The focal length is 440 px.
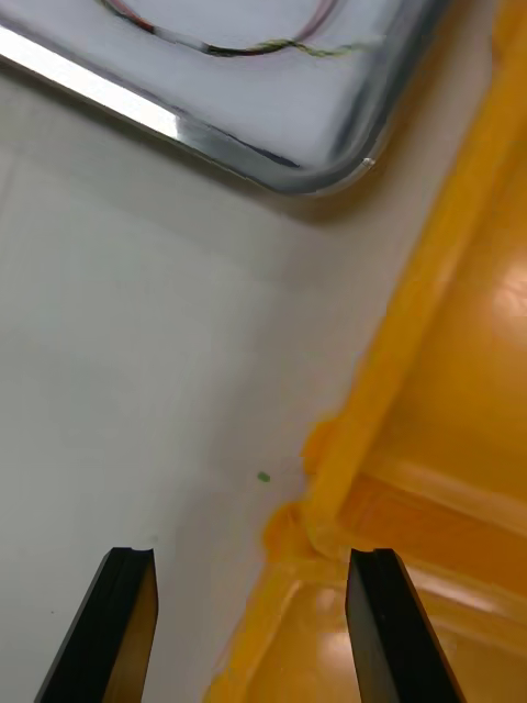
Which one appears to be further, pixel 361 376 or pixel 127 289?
pixel 127 289

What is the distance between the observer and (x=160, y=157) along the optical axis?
0.749ft

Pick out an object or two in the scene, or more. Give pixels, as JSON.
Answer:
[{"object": "cable", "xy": [264, 45]}]

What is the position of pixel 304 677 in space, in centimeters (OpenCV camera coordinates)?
(3.5, 22.3, 29.3)

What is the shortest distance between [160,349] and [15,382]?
0.290 feet

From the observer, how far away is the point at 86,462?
0.26 meters

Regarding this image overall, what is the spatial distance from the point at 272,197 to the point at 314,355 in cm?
9.0

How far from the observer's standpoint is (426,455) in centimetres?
26.0

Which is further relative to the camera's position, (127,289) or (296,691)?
(296,691)

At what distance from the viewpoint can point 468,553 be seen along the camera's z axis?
22.1cm

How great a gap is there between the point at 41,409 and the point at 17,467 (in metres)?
0.04

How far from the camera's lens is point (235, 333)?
0.24 meters

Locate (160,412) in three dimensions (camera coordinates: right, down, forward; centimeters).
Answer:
(-5.4, 3.5, 25.1)

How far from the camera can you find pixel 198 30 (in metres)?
0.22

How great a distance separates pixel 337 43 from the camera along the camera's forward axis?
0.708 ft

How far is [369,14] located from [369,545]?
0.26 metres

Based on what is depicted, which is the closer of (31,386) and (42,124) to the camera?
(42,124)

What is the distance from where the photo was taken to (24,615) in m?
0.28
